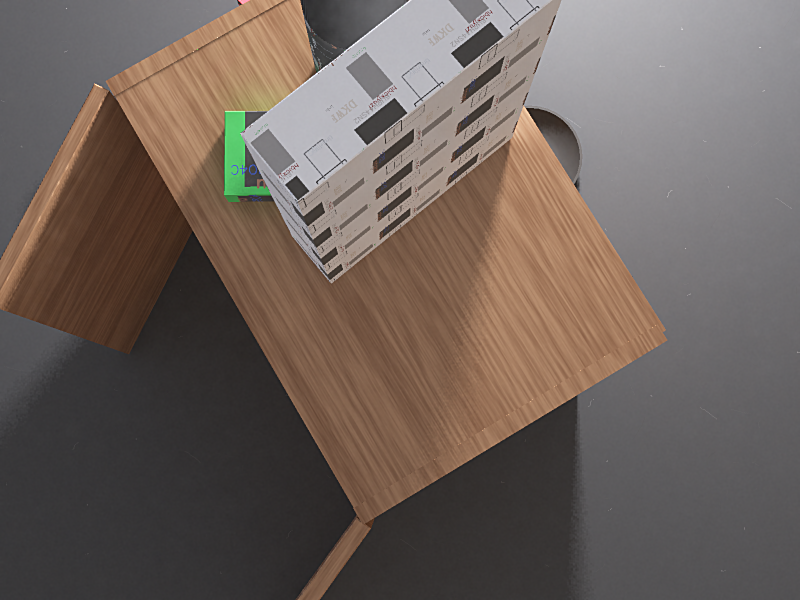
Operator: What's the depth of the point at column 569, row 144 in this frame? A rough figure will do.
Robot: 134 centimeters
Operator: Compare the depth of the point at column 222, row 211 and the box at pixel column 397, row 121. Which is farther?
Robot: the point at column 222, row 211
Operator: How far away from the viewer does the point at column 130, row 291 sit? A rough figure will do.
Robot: 121 centimeters
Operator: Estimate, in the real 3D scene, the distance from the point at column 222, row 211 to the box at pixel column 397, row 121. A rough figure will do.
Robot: 33 centimeters
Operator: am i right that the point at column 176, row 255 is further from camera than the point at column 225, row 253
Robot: yes
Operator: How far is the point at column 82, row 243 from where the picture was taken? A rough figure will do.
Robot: 100 centimeters
